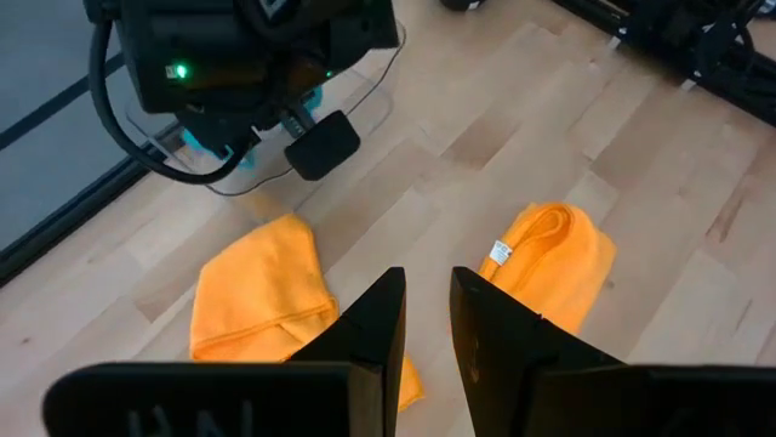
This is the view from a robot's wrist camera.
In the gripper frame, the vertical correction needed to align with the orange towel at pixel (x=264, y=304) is 6 in down.
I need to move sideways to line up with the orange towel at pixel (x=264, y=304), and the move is 5 in left.
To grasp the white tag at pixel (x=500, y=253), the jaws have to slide right.
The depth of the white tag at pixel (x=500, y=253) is 15 in.
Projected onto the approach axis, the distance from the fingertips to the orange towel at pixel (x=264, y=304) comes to 9 in.
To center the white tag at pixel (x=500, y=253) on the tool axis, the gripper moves 4 in right and 4 in down.
